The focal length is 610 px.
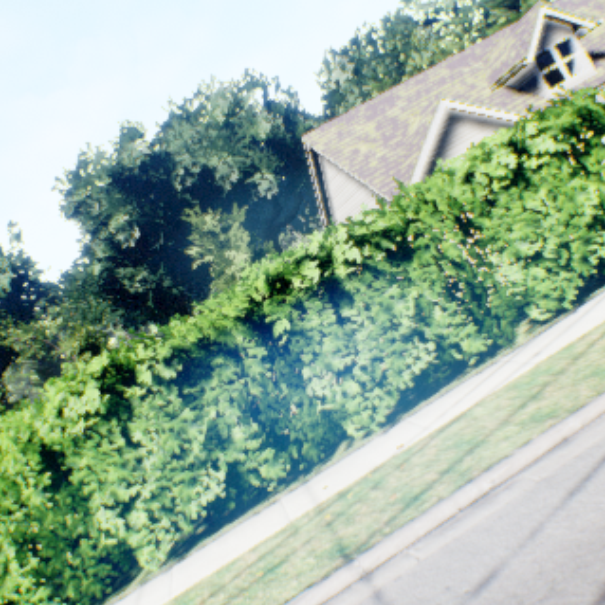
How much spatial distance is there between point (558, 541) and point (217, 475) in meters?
5.23

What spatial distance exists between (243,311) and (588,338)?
4.84 metres

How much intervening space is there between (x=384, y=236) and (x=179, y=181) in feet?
165

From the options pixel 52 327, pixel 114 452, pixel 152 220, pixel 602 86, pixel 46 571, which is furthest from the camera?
pixel 52 327

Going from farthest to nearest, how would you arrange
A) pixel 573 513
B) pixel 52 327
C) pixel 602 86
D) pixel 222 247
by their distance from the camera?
pixel 52 327 > pixel 222 247 > pixel 602 86 > pixel 573 513

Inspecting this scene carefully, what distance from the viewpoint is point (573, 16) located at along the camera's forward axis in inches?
843

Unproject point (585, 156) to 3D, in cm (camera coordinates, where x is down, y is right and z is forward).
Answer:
(-252, 481, 1052)

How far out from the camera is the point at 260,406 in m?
9.25

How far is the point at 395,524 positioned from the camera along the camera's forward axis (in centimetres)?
629

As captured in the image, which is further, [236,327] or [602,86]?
[602,86]

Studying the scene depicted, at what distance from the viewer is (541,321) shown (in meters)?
10.8

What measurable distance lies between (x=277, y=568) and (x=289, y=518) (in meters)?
1.26

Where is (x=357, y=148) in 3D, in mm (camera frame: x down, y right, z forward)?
(-5920, 2050, 23205)

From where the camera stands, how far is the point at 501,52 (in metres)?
23.3

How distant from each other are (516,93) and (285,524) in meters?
20.0

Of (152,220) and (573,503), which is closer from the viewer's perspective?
(573,503)

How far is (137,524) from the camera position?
8.85 meters

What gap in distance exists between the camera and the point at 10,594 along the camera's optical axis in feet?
27.8

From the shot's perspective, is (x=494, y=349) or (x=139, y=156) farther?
(x=139, y=156)

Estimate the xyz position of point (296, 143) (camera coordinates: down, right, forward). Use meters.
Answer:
(-19.16, -0.86, 72.14)

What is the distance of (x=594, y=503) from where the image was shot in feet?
16.6

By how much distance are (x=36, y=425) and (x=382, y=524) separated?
17.4ft

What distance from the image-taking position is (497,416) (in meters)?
7.54
